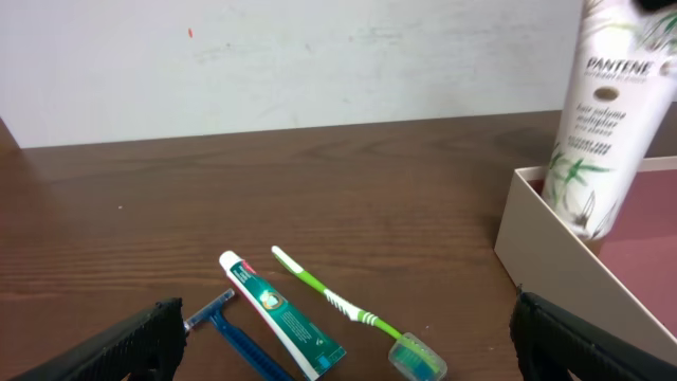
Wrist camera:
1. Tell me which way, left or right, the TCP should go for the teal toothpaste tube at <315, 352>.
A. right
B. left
B.
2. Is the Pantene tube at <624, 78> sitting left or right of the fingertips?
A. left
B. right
B.
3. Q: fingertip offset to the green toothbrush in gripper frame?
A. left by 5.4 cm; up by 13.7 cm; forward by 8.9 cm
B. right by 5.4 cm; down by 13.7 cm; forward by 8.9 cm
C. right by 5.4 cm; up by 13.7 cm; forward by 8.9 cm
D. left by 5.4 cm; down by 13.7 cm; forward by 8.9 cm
B.
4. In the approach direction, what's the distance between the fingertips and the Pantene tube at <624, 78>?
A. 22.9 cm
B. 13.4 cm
B.
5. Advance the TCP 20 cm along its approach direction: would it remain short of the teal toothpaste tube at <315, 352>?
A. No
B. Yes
A.
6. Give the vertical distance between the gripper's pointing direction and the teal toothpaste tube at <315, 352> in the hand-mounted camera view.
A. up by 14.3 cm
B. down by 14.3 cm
B.
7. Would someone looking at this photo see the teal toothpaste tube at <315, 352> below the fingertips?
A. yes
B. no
A.
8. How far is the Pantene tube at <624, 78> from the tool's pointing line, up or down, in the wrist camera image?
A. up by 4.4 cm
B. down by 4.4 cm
A.
